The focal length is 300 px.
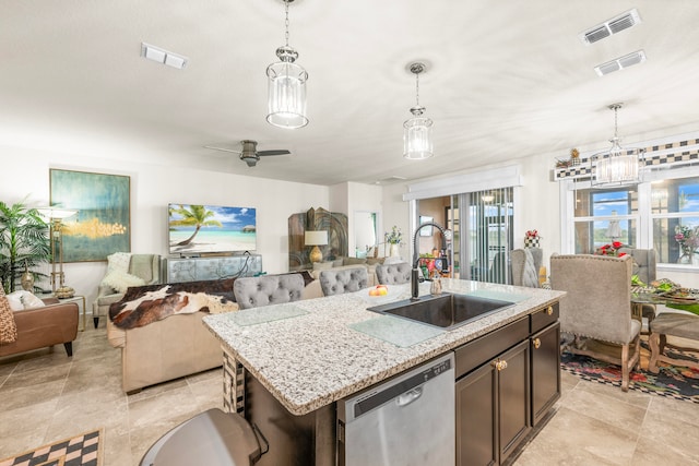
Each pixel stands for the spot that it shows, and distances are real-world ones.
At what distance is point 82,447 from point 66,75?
271 cm

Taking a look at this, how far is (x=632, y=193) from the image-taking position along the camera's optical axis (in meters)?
4.11

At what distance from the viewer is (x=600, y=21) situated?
73.6 inches

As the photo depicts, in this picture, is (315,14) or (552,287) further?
(552,287)

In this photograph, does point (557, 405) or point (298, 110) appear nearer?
point (298, 110)

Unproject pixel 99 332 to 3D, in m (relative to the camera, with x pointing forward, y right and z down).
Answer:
(4.04, -3.34, 1.33)

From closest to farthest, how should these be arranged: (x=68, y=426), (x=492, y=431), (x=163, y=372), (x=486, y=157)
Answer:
(x=492, y=431), (x=68, y=426), (x=163, y=372), (x=486, y=157)

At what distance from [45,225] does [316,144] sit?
3990 mm

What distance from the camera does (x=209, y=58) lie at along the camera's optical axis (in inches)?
87.7

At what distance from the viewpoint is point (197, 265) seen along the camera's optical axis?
5.33 metres

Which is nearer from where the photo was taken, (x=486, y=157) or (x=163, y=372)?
(x=163, y=372)

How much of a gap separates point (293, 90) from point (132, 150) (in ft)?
13.2

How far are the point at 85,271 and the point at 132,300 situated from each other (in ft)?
11.2

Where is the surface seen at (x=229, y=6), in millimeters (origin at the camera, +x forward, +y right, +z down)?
(1715, -680, -1292)

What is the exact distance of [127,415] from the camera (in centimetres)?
219

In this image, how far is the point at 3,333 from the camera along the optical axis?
8.79ft

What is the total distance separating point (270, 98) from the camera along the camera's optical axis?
172 cm

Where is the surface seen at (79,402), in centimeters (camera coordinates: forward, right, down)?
(236, -212, 133)

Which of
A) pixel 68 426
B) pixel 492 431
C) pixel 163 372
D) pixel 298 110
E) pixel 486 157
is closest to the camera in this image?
pixel 492 431

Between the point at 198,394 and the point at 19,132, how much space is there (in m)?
4.00

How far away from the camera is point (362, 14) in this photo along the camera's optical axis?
5.90 feet

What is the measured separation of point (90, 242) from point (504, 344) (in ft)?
19.4

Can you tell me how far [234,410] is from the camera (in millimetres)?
1303
